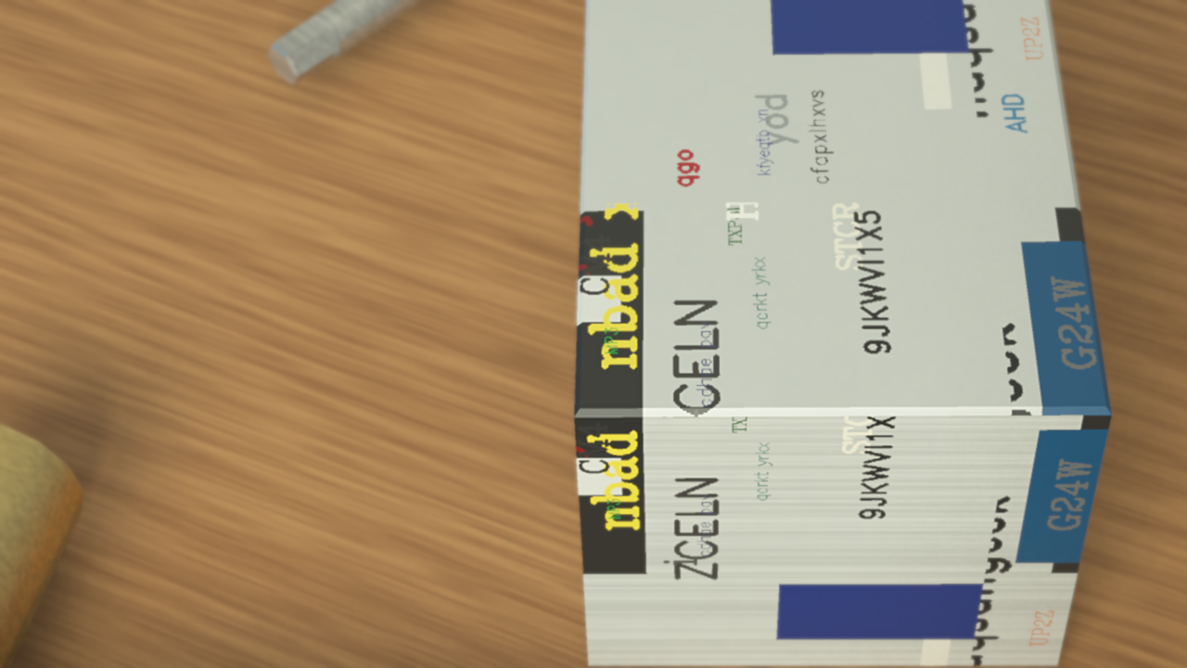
depth from camera for the box at <831, 335>
Give it in mm. Answer in JSON. -> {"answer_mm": 315}
How far does the point at <933, 505> lie from the point of view of this shot, in mm? Answer in JSON. -> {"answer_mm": 322}
Find the distance between the point at <832, 326> and the camera. Give it in mm. Answer in JSON. -> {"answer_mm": 316}
